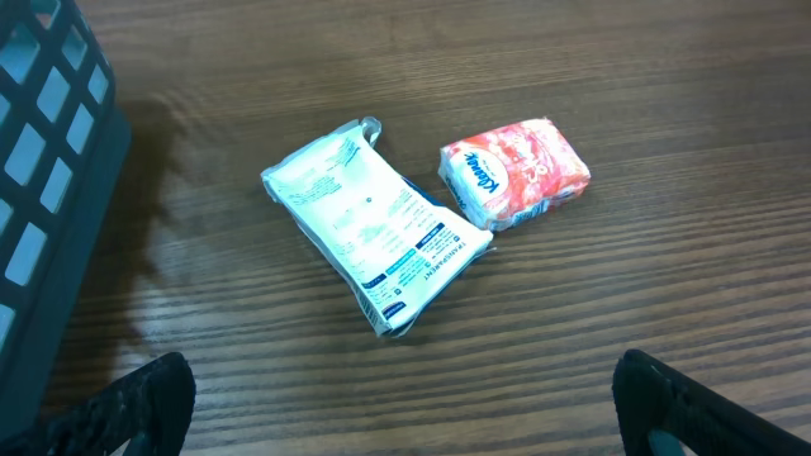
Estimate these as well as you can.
Q: Determine the left-right offset of the white pouch from the fingertips. Give it in centimeters. Positive means right.
A: -0.6
Q: Robot, how far forward along the approach axis is the white pouch from your fingertips (centimeters)?
A: 11.8
